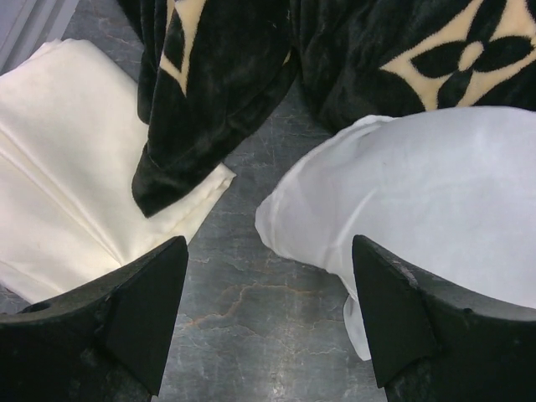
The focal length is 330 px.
distance, fingertips to the cream cloth near (68, 183): 270 millimetres.
